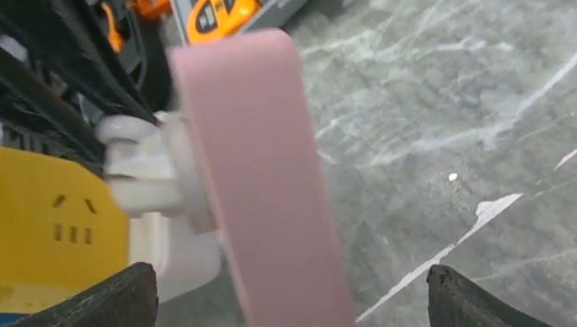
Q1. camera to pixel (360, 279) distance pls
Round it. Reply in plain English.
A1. The estimated depth of pixel (360, 279) from the camera is 10 inches.

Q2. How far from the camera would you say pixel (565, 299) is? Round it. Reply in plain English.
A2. Looking through the camera, pixel (565, 299) is about 8 inches away.

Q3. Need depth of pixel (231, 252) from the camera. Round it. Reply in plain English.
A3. The range from the camera to pixel (231, 252) is 5 inches.

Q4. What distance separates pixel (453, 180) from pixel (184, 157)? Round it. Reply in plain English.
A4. The 3D distance between pixel (453, 180) and pixel (184, 157) comes to 7 inches.

